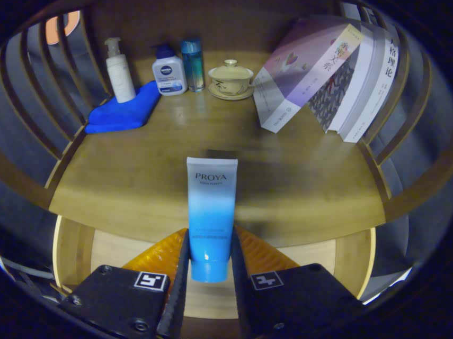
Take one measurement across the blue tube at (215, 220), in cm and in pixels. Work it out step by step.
True size ≈ 3.4 cm
Opposite edges: (188, 219), (233, 221)
Apparent size = sqrt((233 - 188)^2 + (221 - 219)^2) = 45 px
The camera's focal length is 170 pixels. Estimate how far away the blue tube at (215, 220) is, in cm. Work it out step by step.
Depth = focal length * true size / apparent size = 170 * 3.4 / 45 = 12.8 cm
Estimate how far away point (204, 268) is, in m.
0.11
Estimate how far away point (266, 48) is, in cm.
31.3
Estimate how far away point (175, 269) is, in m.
0.07
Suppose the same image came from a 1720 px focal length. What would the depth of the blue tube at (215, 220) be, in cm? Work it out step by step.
Depth = focal length * true size / apparent size = 1720 * 3.4 / 45 = 130.0 cm
